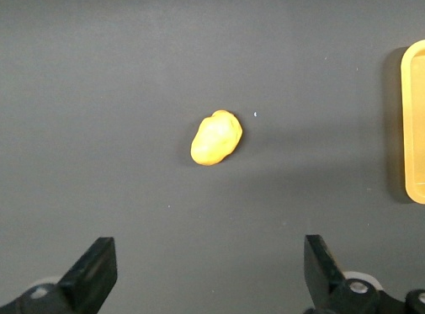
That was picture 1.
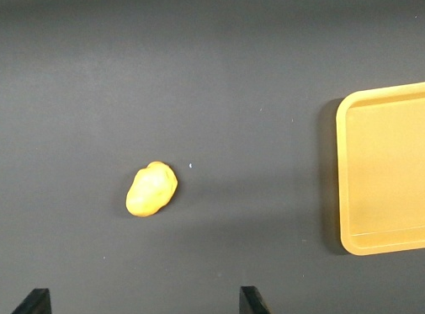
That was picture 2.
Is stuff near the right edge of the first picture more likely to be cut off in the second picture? No
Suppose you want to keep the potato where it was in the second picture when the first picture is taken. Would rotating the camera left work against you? Yes
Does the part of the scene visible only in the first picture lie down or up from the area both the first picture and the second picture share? Down
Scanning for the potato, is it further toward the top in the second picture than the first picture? No
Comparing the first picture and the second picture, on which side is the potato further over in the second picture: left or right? Left
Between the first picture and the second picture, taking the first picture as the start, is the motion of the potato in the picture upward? No
